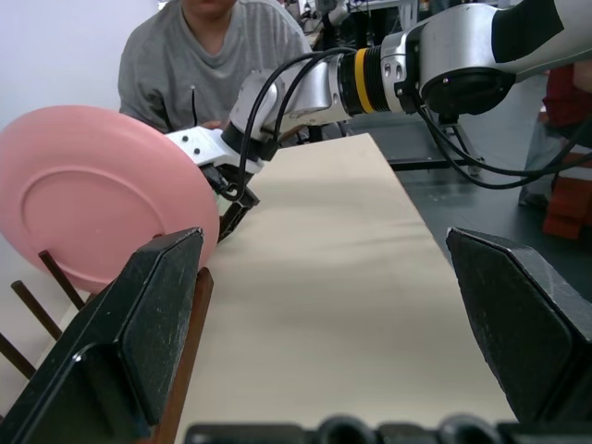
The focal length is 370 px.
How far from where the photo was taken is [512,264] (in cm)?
7.4

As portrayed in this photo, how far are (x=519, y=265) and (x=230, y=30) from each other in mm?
954

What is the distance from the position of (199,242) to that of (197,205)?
0.679 feet

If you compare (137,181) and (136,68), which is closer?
(137,181)

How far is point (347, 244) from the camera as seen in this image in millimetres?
397

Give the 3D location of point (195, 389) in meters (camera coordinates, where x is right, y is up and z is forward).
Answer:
(-0.076, -0.129, 0.281)

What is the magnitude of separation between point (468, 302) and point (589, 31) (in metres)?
0.255

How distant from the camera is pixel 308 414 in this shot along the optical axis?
0.252 metres

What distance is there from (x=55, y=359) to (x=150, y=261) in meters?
0.024

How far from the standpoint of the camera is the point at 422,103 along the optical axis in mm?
324

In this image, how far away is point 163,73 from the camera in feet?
2.867

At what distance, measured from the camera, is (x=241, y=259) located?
0.401 metres

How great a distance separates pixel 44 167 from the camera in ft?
0.892

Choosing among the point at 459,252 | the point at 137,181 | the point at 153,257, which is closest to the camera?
the point at 153,257

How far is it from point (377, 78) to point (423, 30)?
5.1 cm

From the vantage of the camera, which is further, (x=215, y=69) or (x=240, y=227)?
(x=215, y=69)

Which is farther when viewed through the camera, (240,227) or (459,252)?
(240,227)

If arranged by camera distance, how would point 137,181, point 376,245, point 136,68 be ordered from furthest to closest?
point 136,68 > point 376,245 > point 137,181

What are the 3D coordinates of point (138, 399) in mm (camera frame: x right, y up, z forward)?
(-28, -32, 65)

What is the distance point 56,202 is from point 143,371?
0.280 m

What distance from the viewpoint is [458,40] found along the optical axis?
279 millimetres

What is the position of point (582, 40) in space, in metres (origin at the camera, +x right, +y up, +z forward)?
(0.193, 0.123, 0.241)

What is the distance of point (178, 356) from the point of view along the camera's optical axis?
8.2 cm
